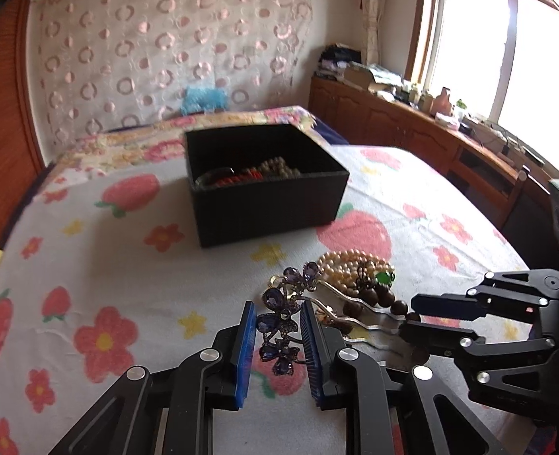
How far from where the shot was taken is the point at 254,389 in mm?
117

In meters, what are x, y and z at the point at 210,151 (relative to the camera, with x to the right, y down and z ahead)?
(-0.077, -0.085, 0.257)

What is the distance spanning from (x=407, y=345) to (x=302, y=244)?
0.390 feet

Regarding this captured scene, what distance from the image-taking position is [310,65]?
1.894 metres

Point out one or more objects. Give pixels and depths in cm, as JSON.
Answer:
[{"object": "black box", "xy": [271, 211], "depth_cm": 19.2}, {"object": "purple jewelled hair comb", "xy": [275, 327], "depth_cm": 11.7}, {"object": "cluttered wooden cabinet", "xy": [418, 135], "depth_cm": 121.0}]

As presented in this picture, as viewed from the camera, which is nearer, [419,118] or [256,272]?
[256,272]

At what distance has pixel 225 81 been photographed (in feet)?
5.771

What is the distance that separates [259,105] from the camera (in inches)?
77.86

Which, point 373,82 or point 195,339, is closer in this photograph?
point 195,339

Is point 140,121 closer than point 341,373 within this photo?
No

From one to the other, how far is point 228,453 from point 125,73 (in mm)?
2146

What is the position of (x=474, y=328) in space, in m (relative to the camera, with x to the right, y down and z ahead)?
(0.176, 0.086, 0.153)

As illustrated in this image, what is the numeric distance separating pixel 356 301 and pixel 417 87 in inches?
77.19

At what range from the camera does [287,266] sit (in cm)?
18.8

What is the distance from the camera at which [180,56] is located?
1.464 meters

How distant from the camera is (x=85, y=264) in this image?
164 mm

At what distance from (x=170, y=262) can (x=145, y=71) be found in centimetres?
198.7

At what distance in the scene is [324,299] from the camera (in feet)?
0.554
